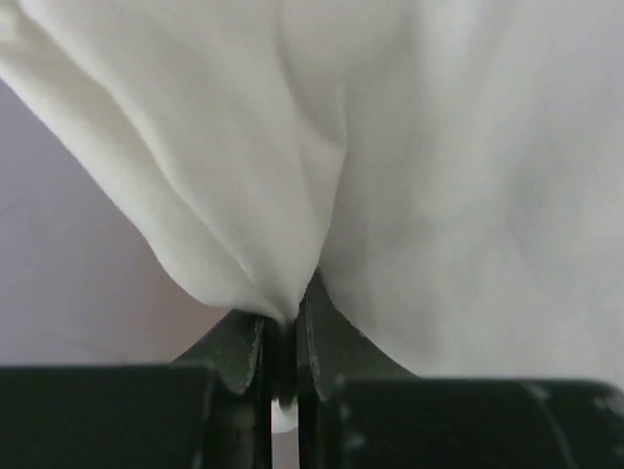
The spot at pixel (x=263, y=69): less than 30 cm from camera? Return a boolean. true
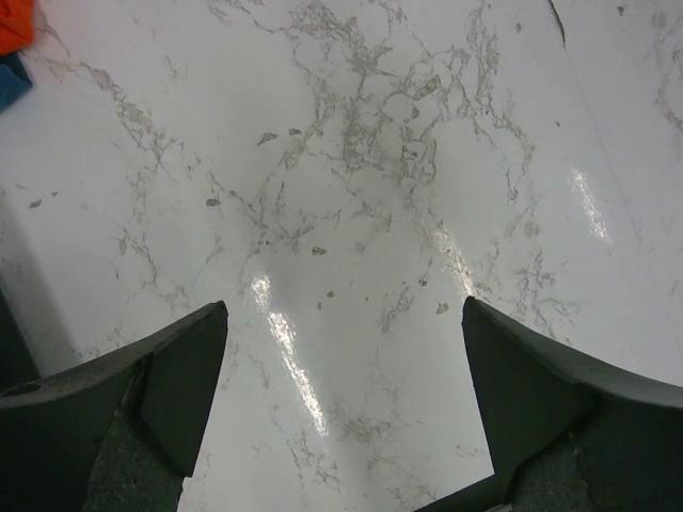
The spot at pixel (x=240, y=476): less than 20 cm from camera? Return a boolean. false
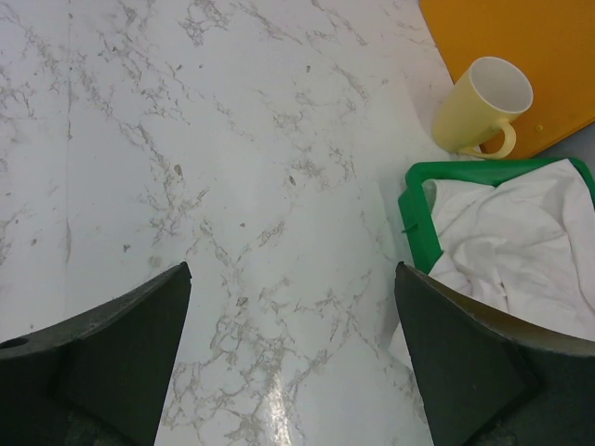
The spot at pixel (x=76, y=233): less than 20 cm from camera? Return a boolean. false
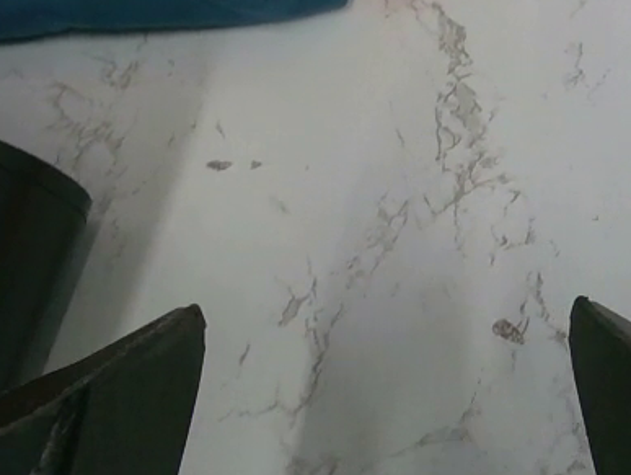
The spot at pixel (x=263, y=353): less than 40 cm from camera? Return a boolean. true
